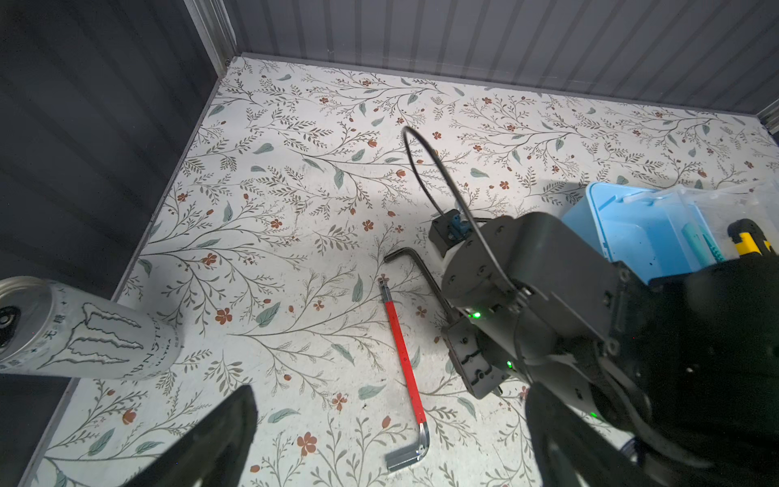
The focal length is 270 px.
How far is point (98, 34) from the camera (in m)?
0.33
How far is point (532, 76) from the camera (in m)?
0.59
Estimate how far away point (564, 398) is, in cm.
16.4
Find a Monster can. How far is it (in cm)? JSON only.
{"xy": [69, 333], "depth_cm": 18.7}
